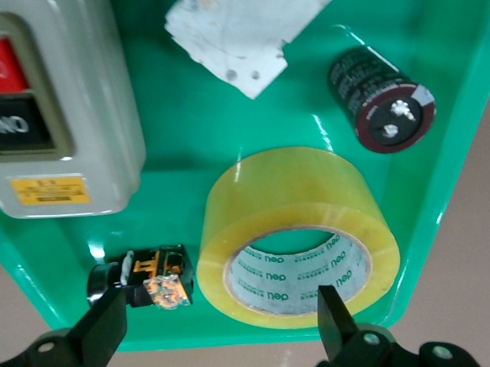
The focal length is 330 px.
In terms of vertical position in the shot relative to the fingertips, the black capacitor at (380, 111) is further up.
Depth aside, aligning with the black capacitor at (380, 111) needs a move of 61 millimeters right and 88 millimeters up.
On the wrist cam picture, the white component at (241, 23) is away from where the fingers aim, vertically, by 118 millimeters up.
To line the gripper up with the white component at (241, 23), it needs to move 10 millimeters right.
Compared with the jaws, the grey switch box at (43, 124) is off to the left.
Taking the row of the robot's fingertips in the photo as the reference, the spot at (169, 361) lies below it.
